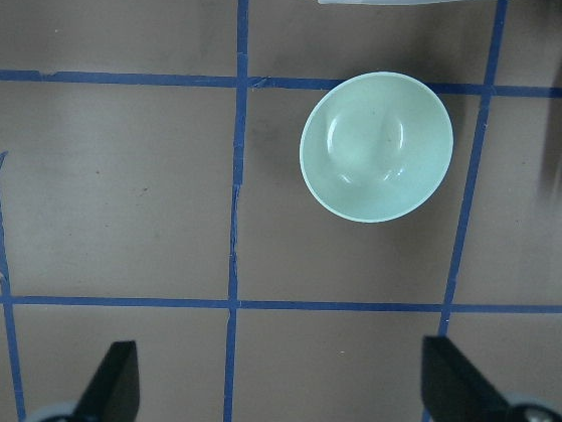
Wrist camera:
Where's the green bowl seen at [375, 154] relative to the claw, left or right?
(A) right
(B) left
=> A
In the end effector frame, what up/down move lines me up with the green bowl?
(A) 4.9 cm up
(B) 4.9 cm down
=> A
How far forward must the end effector still travel before its fingertips draw even with the green bowl?
(A) 139.2 cm
(B) 65.8 cm
(C) 31.1 cm
=> C
